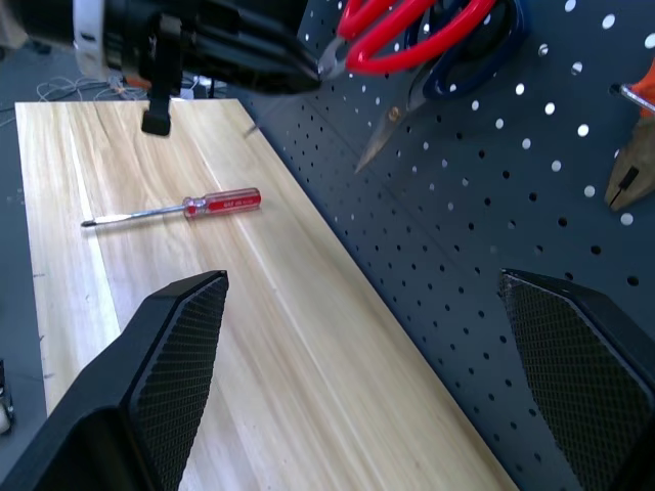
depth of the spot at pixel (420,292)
roughly 13.8 in

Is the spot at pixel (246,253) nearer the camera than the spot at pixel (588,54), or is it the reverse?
the spot at pixel (588,54)

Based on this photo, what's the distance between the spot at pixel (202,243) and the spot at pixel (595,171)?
roughly 12.7 in

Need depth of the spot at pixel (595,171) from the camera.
roughly 8.3 in

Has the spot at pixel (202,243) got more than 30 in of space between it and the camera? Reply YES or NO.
NO

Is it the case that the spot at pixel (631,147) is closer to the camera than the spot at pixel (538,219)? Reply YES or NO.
YES

